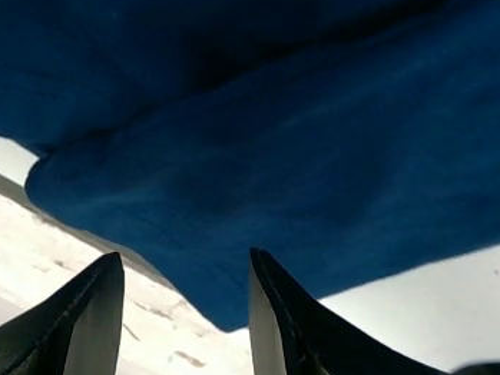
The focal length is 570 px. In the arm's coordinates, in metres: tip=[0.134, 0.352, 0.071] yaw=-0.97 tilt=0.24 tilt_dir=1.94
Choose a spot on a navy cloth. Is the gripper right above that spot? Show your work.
Navy cloth: at (368, 62)
Spot straight below the gripper: (203, 201)
Offset right in the image ~ 0.036 m
Offset up in the image ~ 0.056 m
Image right, in the arm's axes = (cos(yaw), sin(yaw)) = (cos(-0.97), sin(-0.97)) = (0.565, -0.825)
Image up, in the arm's axes = (-sin(yaw), cos(yaw)) = (0.825, 0.565)
Move = offset right * image right + offset up * image up = 0.036 * (0.565, -0.825) + 0.056 * (0.825, 0.565) = (0.067, 0.002) m
New position = tip + move = (0.134, 0.352) + (0.067, 0.002) = (0.201, 0.354) m
Length of the move = sqrt(0.067**2 + 0.002**2) = 0.067 m
Lined up (within 0.02 m)? 0.067 >= 0.02, so no
